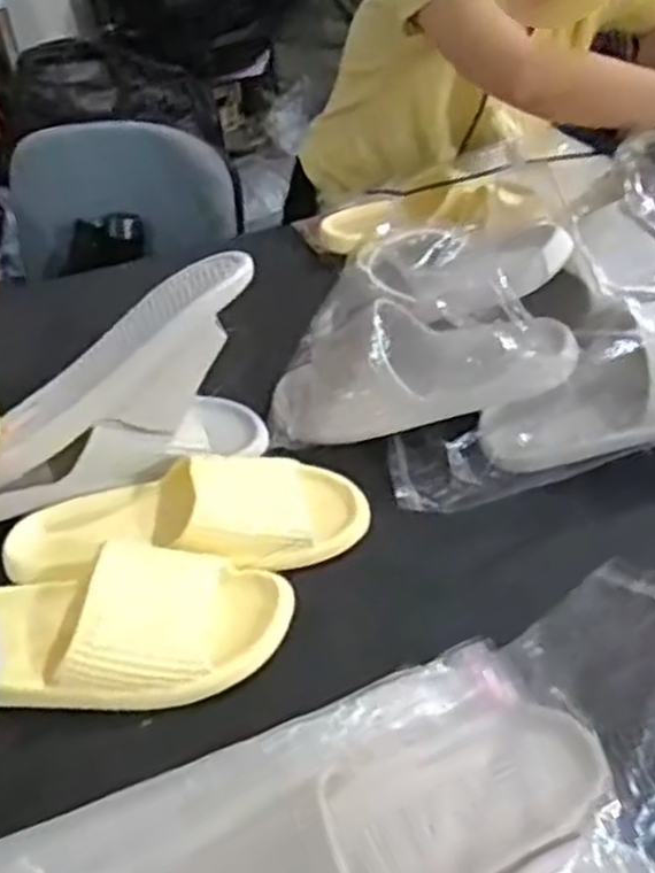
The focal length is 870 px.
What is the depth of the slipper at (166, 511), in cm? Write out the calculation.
Edges: (8, 532), (370, 515)
Real size across the line of sight ≈ 27.5 cm
Size in pixels = sqrt((370 - 8)^2 + (532 - 515)^2) = 362 px
Distance = focal length * real size / size in pixels = 870 * 27.5 / 362 = 66.1 cm
